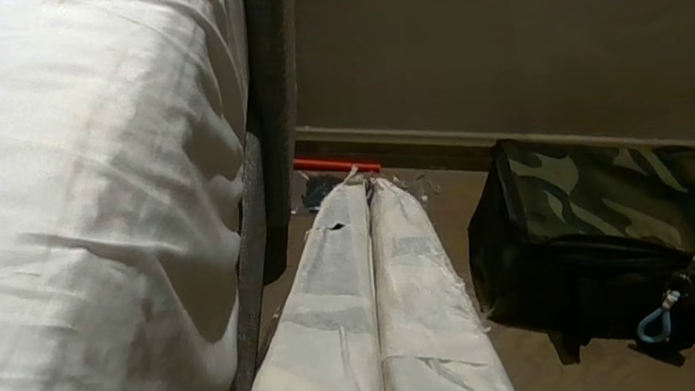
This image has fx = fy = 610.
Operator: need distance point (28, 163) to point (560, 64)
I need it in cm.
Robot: 85.8 cm
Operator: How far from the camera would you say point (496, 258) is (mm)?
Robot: 845 mm
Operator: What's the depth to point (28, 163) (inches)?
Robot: 9.6 in
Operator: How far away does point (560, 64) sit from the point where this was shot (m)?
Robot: 0.949 m
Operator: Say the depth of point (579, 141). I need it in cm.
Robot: 106.0 cm
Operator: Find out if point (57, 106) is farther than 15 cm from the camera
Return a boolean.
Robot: True
